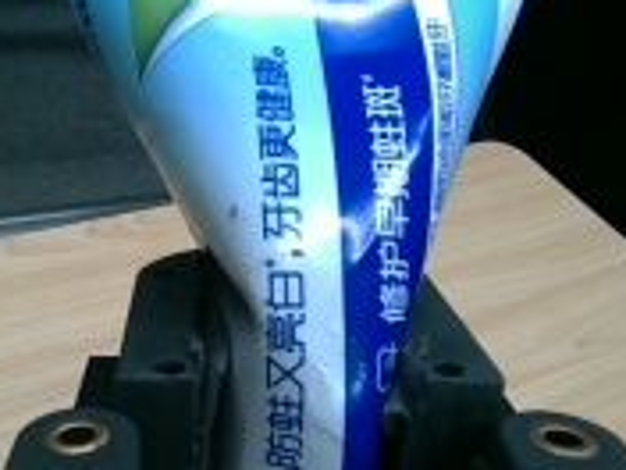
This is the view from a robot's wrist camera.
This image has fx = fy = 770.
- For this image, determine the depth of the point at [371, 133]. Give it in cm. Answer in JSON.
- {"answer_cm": 8}
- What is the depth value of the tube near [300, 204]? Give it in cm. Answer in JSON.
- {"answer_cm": 8}
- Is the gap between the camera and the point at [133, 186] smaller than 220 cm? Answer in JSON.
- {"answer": true}
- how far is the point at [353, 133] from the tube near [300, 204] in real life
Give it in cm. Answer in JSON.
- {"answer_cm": 1}
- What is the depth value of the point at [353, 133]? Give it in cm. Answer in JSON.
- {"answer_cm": 8}
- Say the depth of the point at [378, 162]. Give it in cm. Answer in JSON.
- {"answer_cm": 8}
